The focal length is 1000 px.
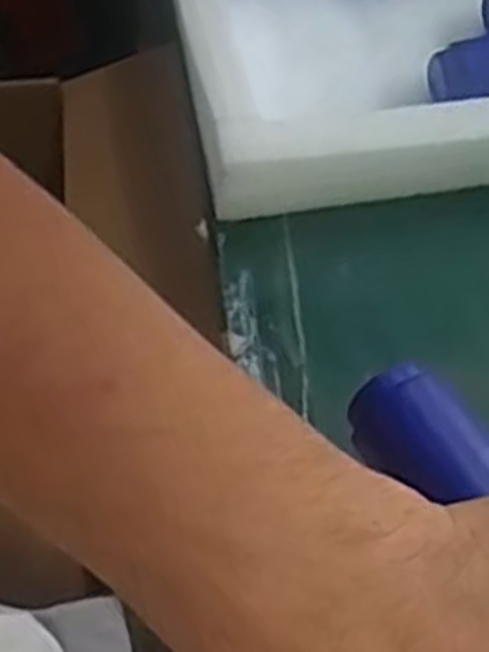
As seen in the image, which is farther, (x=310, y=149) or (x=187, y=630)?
(x=310, y=149)

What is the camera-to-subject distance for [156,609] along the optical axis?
0.203m

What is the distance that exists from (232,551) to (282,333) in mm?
238

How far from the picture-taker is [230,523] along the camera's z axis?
200 millimetres

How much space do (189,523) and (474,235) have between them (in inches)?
11.81

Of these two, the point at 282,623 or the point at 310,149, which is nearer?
the point at 282,623

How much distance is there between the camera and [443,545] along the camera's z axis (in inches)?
8.14

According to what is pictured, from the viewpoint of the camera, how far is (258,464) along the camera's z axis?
0.678 ft

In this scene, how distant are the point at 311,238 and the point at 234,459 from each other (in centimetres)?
26.5

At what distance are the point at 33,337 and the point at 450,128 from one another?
0.273 metres

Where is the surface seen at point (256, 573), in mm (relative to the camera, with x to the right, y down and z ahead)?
(2, 49, 196)

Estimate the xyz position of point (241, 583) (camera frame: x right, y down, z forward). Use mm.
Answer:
(-1, 51, 196)

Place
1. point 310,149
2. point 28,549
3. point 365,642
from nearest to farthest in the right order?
point 365,642 < point 310,149 < point 28,549

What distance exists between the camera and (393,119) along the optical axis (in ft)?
1.430

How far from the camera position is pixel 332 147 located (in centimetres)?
42.5

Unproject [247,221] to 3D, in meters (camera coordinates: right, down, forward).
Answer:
(0.002, -0.047, 0.461)

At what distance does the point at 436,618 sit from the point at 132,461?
0.069 metres

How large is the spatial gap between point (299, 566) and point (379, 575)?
1.6cm

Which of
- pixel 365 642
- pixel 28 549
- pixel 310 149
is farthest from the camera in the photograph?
pixel 28 549

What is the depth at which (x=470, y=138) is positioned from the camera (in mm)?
437

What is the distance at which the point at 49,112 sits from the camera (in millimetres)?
714

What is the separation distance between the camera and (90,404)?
209 millimetres
